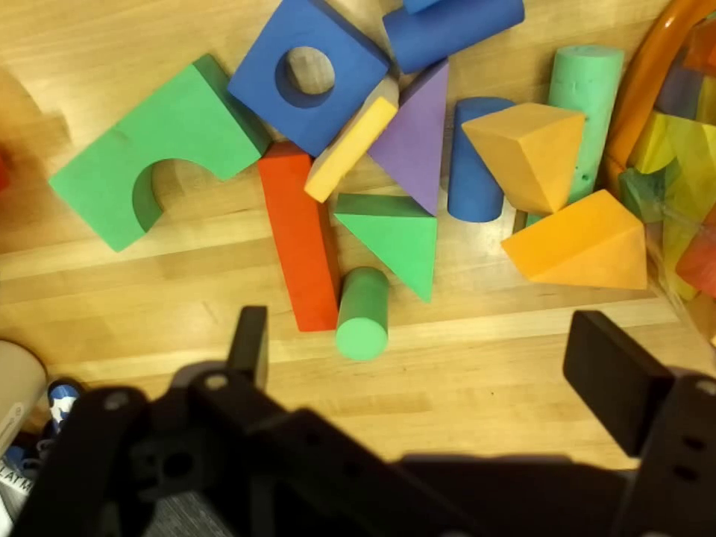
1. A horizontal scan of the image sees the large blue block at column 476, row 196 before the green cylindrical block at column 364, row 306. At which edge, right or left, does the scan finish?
Left.
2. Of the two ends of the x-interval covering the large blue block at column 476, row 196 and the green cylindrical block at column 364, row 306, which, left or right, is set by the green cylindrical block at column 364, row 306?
Left.
